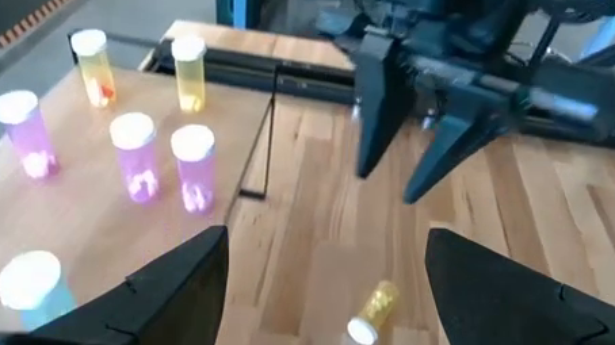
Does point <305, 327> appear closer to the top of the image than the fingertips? No
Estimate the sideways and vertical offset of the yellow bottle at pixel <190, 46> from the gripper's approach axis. Left 0.098 metres; up 0.030 metres
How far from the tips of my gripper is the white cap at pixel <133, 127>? About 0.210 metres
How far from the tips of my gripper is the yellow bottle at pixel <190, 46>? About 0.293 metres
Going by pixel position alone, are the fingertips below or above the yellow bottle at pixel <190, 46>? Below
